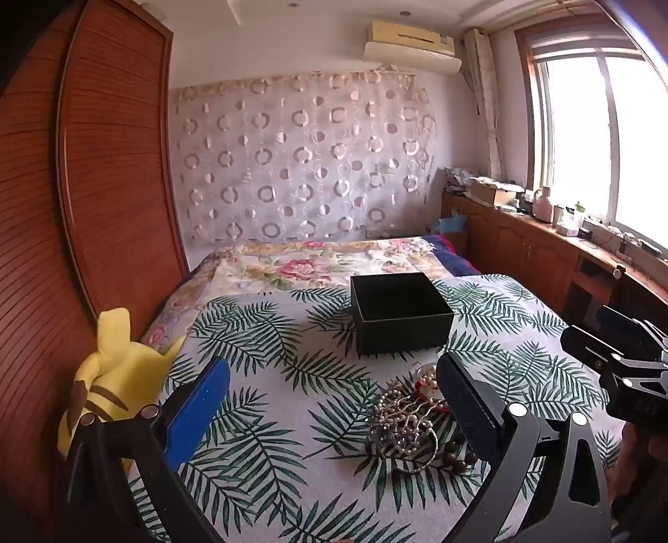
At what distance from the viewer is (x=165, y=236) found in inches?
41.58

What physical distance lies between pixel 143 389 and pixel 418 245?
152.1 cm

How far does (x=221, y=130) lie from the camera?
1.70 metres

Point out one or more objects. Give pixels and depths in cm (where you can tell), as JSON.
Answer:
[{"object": "wooden wardrobe", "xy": [84, 187]}, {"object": "leaf-print cloth", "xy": [292, 401], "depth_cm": 27.1}, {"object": "yellow plush toy", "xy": [108, 375]}, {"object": "floral quilt", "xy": [318, 263], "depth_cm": 134.2}]

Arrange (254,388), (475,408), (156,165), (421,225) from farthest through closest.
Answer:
1. (421,225)
2. (156,165)
3. (254,388)
4. (475,408)

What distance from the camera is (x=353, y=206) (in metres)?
2.16

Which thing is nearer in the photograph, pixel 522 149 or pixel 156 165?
pixel 156 165

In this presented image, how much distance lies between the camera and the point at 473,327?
372 millimetres

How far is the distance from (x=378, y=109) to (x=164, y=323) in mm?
2143

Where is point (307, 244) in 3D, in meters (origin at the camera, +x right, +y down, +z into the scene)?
(-0.158, -0.245, 1.540)

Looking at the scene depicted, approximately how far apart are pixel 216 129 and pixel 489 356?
7.540 feet

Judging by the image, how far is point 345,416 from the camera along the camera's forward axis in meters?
0.25

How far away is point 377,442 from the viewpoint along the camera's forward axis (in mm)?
220

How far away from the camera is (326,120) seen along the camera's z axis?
70.65 inches

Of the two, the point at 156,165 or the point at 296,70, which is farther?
the point at 296,70

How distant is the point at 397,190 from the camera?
211.4cm

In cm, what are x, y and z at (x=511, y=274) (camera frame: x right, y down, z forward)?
(119.3, -7.0, 142.4)

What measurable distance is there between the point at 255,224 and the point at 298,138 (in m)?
0.82
